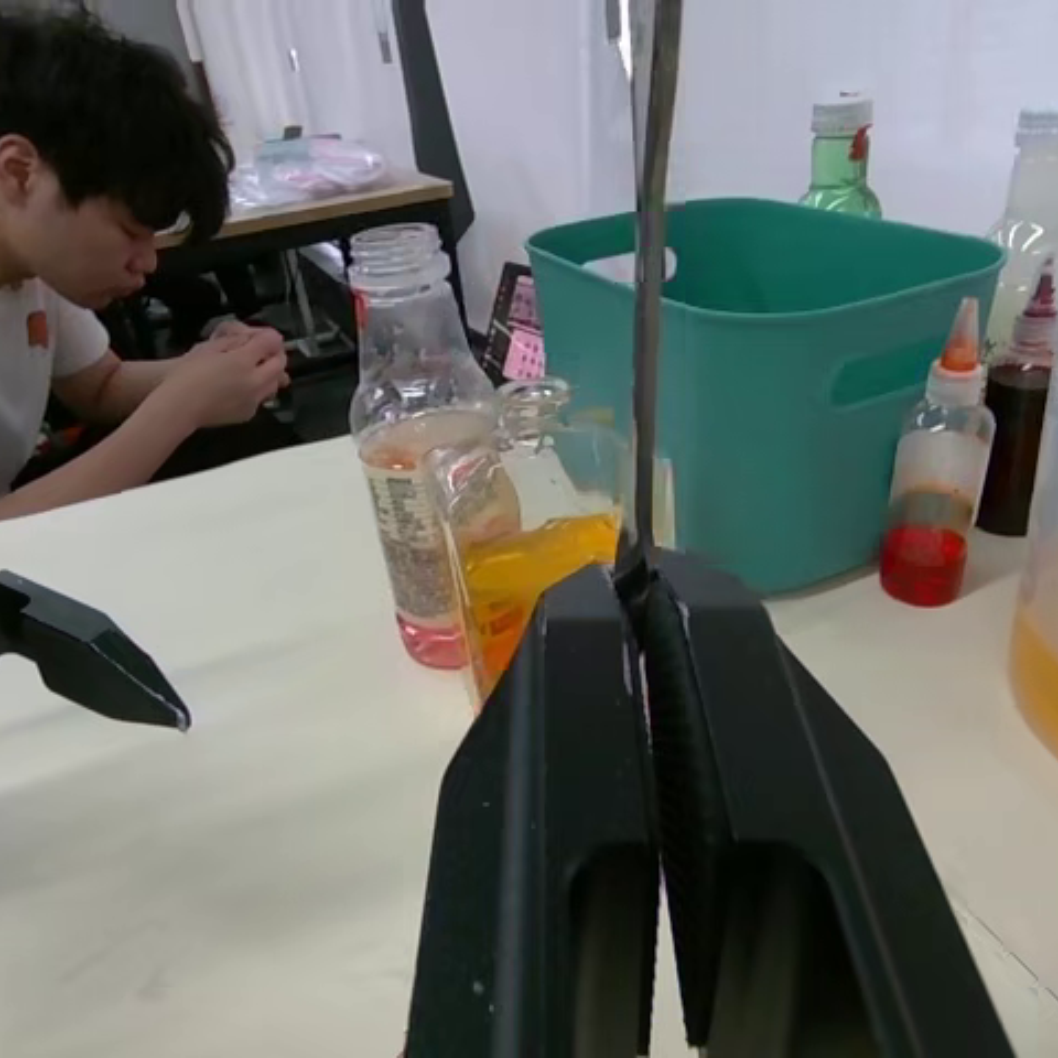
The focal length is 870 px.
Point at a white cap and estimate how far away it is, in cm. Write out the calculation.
Position in the image: (845, 111)
Endpoints: (814, 113), (871, 113)
Apparent size = 871 - 814 = 57 px
Actual size ≈ 4.0 cm
Distance from the camera = focal length · actual size / apparent size = 870 · 4.0 / 57 = 61.1 cm
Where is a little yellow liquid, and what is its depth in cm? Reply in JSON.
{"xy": [508, 571], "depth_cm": 34.4}
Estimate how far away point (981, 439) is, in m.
0.401
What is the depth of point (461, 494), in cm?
33.7
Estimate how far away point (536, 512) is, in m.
0.343
